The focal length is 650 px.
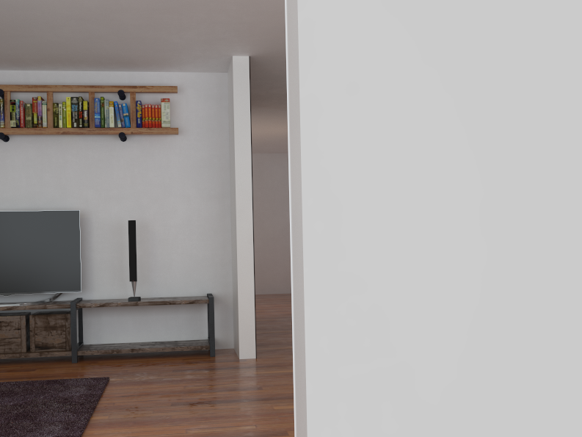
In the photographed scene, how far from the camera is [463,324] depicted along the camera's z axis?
3.21 feet

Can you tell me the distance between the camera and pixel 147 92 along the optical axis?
18.6ft

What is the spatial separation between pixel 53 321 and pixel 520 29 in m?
5.04

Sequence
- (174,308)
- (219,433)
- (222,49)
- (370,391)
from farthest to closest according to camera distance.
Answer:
(174,308) → (222,49) → (219,433) → (370,391)

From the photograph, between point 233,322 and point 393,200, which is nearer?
point 393,200

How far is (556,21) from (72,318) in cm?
492

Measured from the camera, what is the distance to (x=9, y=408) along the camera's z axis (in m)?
3.74

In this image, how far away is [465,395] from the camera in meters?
0.97

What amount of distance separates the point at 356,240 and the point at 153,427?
9.23 feet

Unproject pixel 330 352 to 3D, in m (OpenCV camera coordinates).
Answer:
(0.06, 0.19, 0.94)

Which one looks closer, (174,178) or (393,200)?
(393,200)

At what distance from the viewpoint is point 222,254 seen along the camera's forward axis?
5.88 meters

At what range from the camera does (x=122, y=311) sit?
5707 mm

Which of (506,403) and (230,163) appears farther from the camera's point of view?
(230,163)

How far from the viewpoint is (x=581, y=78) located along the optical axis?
1.02 metres

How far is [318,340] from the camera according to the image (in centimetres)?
94

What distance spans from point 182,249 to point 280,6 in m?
2.42

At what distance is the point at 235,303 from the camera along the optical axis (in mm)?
5630

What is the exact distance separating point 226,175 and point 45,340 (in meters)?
2.11

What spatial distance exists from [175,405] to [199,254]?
215cm

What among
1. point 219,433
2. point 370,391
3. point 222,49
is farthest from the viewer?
point 222,49

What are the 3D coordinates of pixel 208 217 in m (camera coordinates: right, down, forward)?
(-0.75, -0.01, 5.87)

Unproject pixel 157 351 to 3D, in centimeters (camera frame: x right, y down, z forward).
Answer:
(-113, 112, 541)
